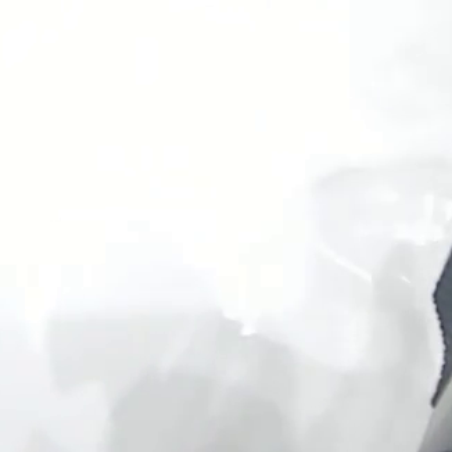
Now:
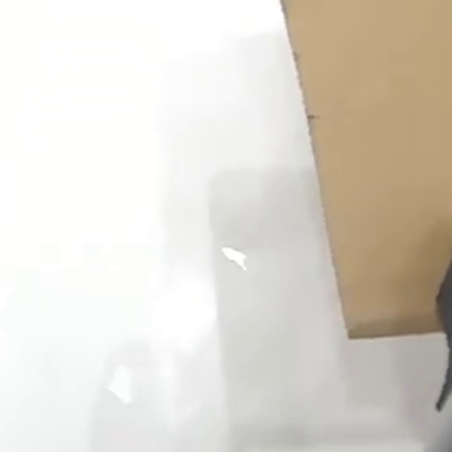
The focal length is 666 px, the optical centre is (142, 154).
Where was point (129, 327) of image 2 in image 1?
[163, 376]
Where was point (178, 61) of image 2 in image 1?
out of view
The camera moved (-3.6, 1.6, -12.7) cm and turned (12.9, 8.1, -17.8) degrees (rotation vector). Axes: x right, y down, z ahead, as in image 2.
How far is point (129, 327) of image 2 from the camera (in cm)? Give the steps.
Same point in image 1: (163, 376)
Lens distortion: small
Corrected for the turn = (163, 376) rotated by (-12.9, -8.1, 17.8) degrees = (-36, 541)
Shift in y = 541 - 327 = 214 px
Pixels from centre = 541 - 154 = 387 px
Depth = (focal length · move down - pixels from centre · move ahead) / shift = (666 · 1.6 - 387 · (-12.7)) / 214 = (1065.6 - (-4914.9)) / 214 = 5980.5 / 214 = 27.9 cm
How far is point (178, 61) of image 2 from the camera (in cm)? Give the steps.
Same point in image 1: out of view, so can't triangulate
Estimated depth ≈ 37.7 cm
